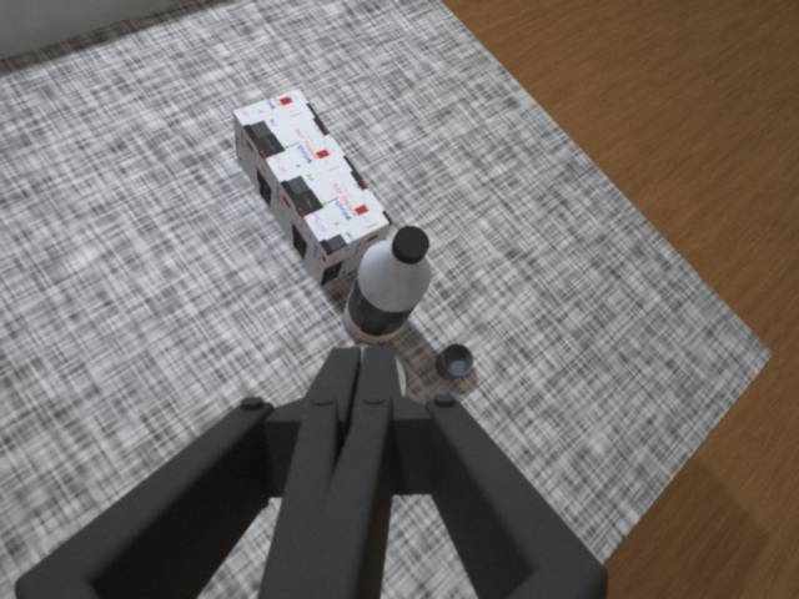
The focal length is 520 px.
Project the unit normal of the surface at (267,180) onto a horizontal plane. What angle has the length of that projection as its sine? 90°
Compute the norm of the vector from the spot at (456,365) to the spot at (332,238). 20.6 centimetres
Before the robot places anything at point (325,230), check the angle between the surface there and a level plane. 0°
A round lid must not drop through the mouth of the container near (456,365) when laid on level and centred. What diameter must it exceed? 3.5 centimetres
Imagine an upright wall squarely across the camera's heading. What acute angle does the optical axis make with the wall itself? 26°
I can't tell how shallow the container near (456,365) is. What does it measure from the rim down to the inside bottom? 2.5 centimetres
